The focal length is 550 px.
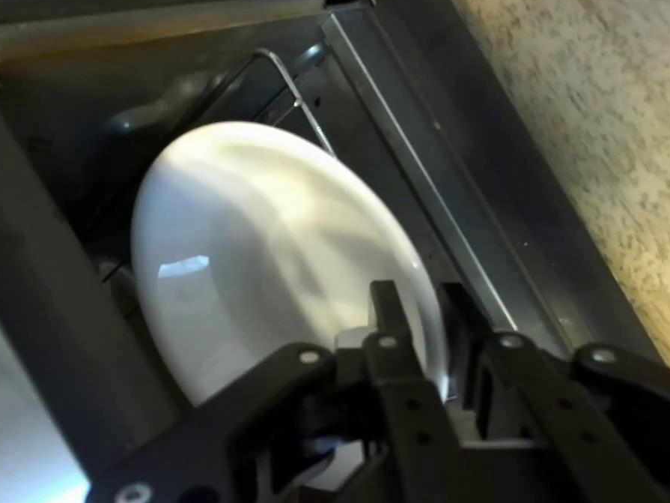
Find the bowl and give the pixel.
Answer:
(232,264)

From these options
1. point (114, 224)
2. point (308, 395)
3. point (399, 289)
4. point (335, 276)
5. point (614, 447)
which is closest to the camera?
point (614, 447)

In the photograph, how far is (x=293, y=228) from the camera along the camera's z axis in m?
0.205

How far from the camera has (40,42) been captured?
143mm

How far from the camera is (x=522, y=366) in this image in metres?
0.117

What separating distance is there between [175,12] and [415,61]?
106mm

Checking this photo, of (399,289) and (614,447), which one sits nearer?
(614,447)

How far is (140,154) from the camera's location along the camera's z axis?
0.243 meters

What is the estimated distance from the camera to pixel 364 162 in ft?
0.817

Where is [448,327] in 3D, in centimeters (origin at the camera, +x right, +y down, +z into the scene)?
(3.3, 2.3, 16.3)

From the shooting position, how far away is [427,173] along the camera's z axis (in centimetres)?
22.5

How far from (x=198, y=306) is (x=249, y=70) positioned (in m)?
0.101

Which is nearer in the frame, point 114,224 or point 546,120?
point 546,120

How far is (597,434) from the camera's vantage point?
90mm

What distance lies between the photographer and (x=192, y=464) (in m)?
0.088

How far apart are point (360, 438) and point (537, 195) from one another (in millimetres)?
154

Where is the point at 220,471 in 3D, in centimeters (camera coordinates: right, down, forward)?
(-1.9, 3.6, 8.8)

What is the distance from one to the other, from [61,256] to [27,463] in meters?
0.051
